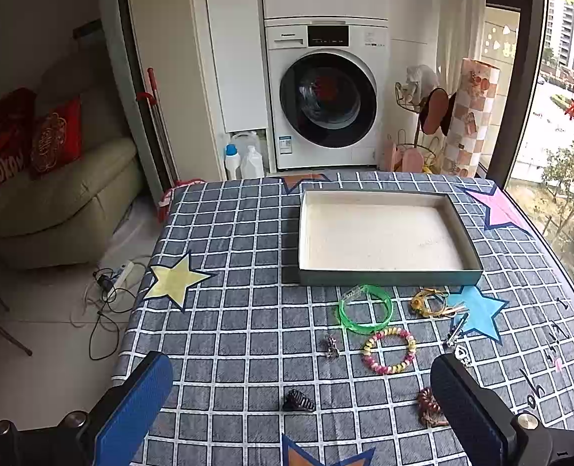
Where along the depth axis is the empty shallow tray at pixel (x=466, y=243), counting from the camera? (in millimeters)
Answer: 471
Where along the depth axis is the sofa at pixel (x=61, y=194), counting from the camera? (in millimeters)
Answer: 968
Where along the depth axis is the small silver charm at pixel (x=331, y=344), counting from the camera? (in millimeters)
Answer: 372
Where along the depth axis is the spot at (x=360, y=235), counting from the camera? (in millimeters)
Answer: 526
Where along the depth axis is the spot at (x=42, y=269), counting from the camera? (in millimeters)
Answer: 1334
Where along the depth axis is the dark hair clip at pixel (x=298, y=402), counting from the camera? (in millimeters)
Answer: 302
